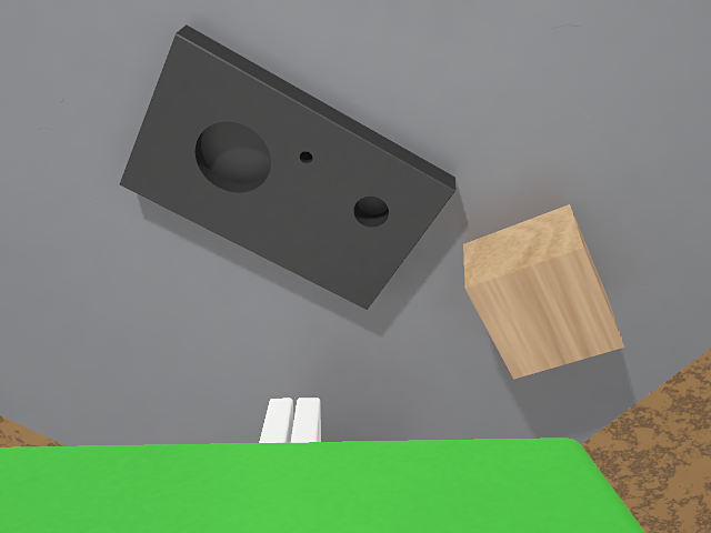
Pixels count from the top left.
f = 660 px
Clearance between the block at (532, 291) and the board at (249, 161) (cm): 2.1
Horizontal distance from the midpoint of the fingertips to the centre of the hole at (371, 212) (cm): 3.2
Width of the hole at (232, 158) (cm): 3.2
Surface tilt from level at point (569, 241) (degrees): 90
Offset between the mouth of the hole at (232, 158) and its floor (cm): 0.8
